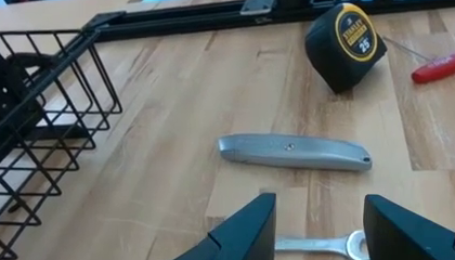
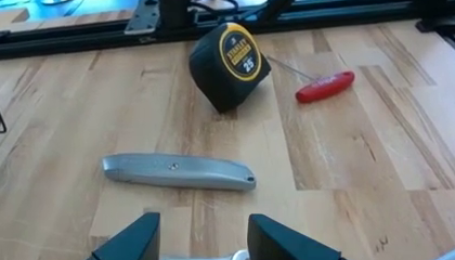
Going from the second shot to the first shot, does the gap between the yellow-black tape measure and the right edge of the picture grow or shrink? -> shrink
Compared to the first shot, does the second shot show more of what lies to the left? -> no
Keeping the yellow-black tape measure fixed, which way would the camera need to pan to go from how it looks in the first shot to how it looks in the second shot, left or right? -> right
